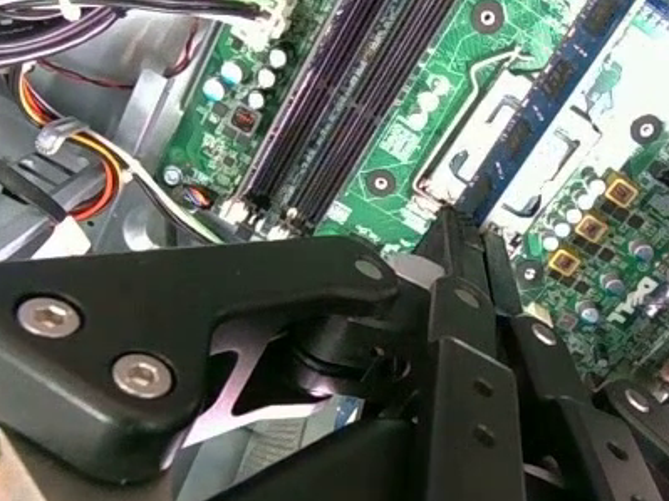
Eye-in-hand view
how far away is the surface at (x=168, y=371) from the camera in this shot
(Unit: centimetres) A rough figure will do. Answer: 8 cm
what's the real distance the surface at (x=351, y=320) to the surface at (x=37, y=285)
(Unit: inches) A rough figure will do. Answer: 2 in
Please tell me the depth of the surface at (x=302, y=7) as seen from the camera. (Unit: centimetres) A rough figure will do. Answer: 25 cm
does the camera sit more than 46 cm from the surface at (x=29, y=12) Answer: no
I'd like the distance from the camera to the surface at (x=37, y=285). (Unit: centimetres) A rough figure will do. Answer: 8 cm
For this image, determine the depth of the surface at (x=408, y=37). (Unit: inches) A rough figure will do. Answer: 10 in
